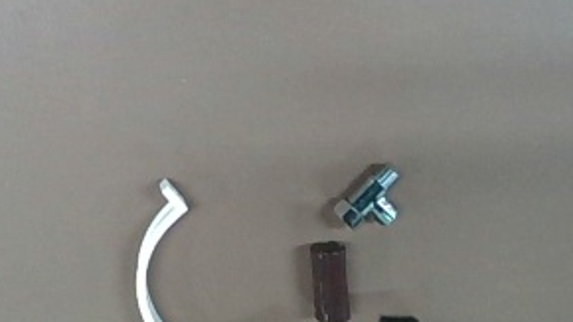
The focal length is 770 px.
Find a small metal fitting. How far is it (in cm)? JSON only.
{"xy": [366, 200], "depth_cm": 62.3}
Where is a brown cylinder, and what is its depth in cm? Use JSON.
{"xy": [332, 303], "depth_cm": 62.5}
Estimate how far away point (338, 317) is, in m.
0.626
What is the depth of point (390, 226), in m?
0.646
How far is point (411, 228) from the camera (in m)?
0.647
